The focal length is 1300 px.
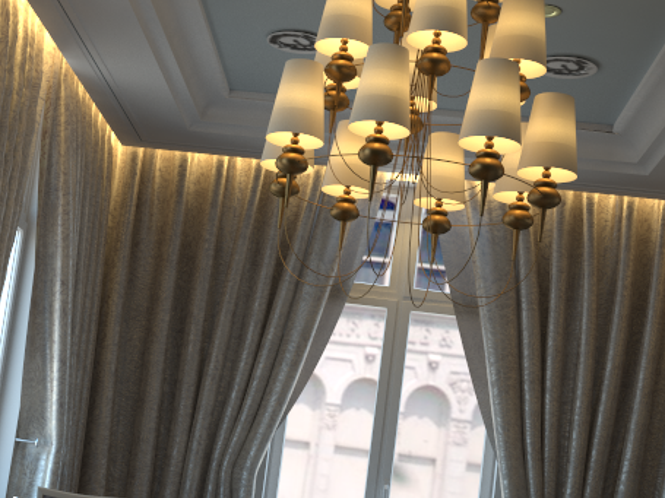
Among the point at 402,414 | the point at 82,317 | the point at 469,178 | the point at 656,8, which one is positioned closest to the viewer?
the point at 656,8

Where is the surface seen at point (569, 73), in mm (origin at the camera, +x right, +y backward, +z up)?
(1574, -9007, 1174)

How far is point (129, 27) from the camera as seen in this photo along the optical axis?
8.28 m

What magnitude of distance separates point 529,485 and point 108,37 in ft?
15.9

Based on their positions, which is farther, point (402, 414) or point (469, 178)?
point (402, 414)

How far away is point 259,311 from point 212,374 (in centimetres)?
66

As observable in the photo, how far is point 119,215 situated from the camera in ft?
36.2

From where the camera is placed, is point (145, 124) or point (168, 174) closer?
point (145, 124)

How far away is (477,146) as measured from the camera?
5627mm

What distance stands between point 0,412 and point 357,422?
845cm

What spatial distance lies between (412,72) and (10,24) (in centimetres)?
293

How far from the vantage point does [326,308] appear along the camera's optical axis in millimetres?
11004

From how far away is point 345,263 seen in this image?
36.4 feet

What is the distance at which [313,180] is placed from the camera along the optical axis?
1109cm

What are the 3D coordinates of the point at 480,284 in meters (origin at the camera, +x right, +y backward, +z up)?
(1.20, -10.81, -0.29)

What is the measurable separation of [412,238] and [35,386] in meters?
3.62

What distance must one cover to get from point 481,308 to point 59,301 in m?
3.50

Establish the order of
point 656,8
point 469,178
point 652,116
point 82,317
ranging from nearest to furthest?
point 656,8, point 652,116, point 82,317, point 469,178

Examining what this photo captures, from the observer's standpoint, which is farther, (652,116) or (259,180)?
(259,180)

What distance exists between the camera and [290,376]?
10.6 m

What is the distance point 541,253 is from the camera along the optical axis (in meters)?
11.1

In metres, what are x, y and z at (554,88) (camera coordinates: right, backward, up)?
(1.54, -9.36, 1.12)

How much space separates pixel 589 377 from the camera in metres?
10.6
